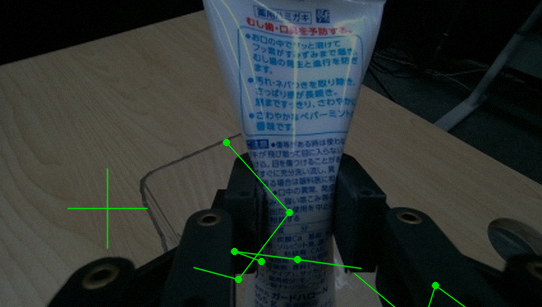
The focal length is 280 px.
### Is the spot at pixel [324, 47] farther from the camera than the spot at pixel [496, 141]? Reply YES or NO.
NO

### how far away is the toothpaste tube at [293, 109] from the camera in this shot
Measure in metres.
0.079 meters

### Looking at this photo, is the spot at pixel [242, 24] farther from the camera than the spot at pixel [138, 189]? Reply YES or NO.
NO

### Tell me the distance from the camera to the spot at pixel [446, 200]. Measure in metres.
0.256 meters

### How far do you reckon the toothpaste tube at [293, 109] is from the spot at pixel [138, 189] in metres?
0.216 meters

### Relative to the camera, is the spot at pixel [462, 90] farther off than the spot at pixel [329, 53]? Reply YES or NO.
YES

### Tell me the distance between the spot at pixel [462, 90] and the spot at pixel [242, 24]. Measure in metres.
1.805 meters

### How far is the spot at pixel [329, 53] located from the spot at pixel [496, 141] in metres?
1.573 meters

